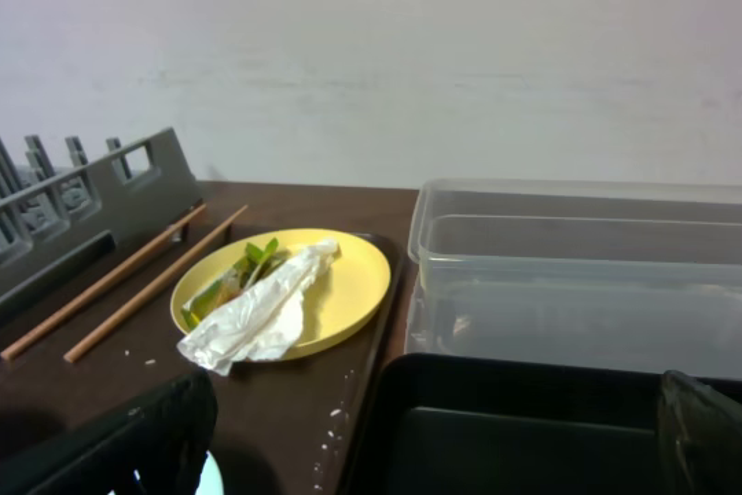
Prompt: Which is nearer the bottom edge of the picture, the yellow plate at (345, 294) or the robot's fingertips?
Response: The robot's fingertips are nearer the bottom of the picture than the yellow plate at (345, 294).

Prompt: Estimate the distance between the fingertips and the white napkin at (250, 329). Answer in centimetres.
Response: Looks like 26.1 centimetres.

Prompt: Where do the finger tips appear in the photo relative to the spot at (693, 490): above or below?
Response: The finger tips appear above the spot at (693, 490) in the photo.

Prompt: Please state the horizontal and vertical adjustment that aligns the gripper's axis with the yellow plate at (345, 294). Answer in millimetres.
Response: Move 76 millimetres left and 135 millimetres down.

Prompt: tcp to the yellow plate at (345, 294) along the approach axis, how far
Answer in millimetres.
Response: 273 millimetres in the pointing direction.

